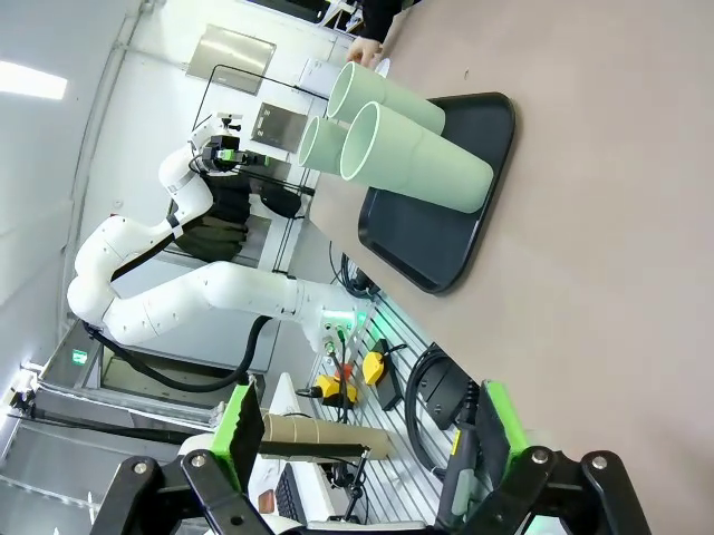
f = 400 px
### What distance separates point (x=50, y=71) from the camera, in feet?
7.1 ft.

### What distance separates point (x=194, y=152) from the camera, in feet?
3.0 ft.

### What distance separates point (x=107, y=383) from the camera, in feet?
15.0 ft.

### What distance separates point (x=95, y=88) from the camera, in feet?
10.3 ft.

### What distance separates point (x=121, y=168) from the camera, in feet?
12.3 ft.

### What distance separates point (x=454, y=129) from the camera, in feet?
1.7 ft.

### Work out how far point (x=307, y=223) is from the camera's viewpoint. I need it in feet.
14.4 ft.

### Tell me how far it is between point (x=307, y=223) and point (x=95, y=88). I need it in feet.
9.0 ft.

